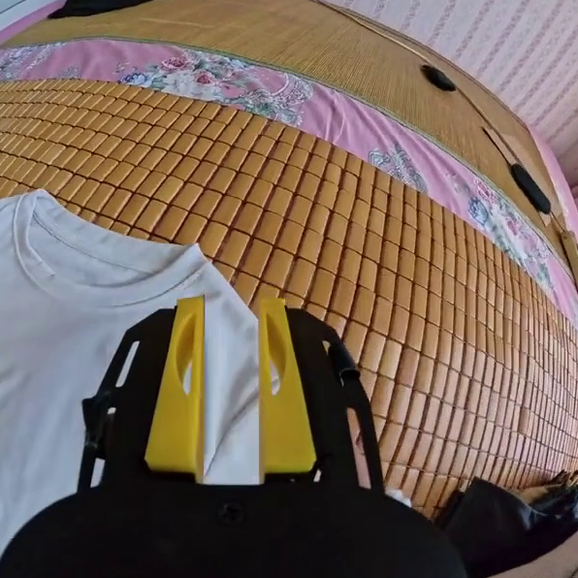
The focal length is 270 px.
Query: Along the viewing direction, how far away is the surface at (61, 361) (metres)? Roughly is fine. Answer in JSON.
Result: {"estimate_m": 0.17}
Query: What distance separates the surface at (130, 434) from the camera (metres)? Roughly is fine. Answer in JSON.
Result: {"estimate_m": 0.05}
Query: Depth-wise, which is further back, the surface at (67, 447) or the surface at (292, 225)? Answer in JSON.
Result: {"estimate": "surface at (292, 225)"}
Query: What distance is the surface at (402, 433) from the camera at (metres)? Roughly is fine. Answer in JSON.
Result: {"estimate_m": 0.24}
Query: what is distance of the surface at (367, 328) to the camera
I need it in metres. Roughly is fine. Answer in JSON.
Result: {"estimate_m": 0.27}
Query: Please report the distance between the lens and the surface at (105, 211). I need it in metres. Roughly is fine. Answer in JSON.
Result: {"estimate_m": 0.23}
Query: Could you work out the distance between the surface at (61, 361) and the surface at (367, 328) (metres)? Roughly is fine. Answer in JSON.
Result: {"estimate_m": 0.29}
